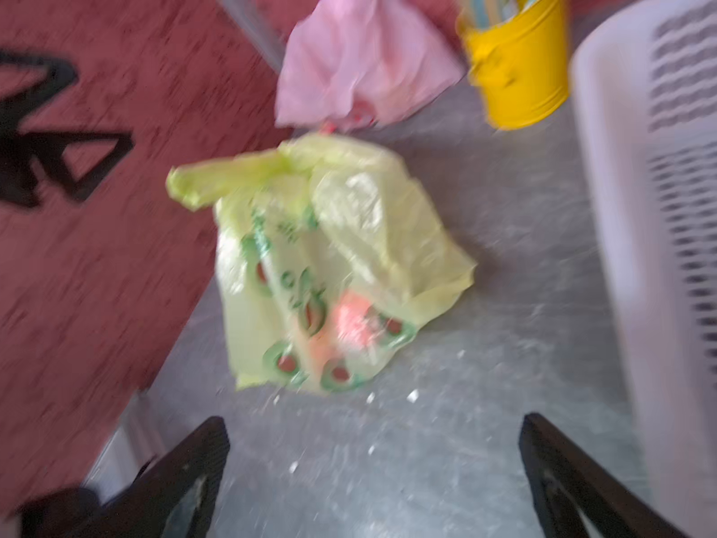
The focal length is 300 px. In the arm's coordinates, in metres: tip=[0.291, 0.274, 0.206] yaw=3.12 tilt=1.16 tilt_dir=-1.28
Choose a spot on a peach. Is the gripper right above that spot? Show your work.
Peach: at (353, 316)
Where the gripper would land: (517, 464)
Gap right in the image ≈ -0.096 m
Gap up in the image ≈ 0.107 m
Image right, in the arm's axes = (cos(yaw), sin(yaw)) = (cos(3.12), sin(3.12)) = (-1.000, 0.022)
Image up, in the arm's axes = (-sin(yaw), cos(yaw)) = (-0.022, -1.000)
Move = gap right · image right + gap up · image up = -0.096 · (-1.000, 0.022) + 0.107 · (-0.022, -1.000) = (0.094, -0.109) m
Goal = tip + move = (0.291, 0.274) + (0.094, -0.109) = (0.385, 0.165) m
Length of the move = √(0.094² + (-0.109)²) = 0.144 m
Lined up (within 0.02 m)? 0.144 ≥ 0.02, so no
